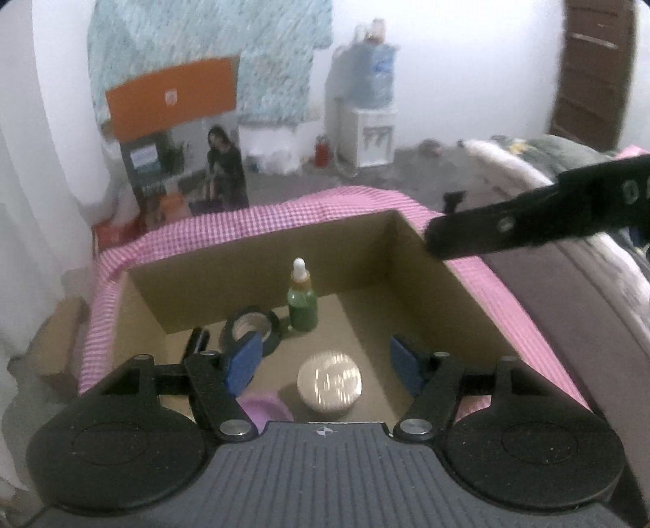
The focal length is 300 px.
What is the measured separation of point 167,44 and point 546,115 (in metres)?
3.056

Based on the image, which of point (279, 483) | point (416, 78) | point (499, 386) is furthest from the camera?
point (416, 78)

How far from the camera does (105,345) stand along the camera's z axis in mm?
311

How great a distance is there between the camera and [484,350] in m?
0.224

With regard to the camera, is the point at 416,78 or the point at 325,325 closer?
the point at 325,325

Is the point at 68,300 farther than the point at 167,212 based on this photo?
No

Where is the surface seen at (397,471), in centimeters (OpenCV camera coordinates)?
(1.3, 3.9, 4.8)

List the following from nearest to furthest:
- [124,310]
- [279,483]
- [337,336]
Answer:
1. [279,483]
2. [124,310]
3. [337,336]

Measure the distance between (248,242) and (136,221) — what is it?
109.2 centimetres

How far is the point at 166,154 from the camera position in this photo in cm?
89.9

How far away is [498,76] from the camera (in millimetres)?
1704

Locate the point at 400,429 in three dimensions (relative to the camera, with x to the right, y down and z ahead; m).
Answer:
(0.017, 0.037, 0.062)

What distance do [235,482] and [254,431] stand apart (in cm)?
1.8

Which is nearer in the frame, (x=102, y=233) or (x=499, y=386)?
(x=499, y=386)

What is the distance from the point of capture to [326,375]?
0.258 metres

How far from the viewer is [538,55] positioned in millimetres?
1617

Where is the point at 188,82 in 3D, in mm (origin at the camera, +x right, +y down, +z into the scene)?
(-448, -600, 771)

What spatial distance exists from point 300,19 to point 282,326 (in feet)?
5.359

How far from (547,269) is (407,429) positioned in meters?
0.642

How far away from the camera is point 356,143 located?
158.9 cm

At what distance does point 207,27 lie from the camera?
108.3 cm

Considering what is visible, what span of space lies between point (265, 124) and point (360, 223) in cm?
149.3

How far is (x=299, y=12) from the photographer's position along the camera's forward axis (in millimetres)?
1176
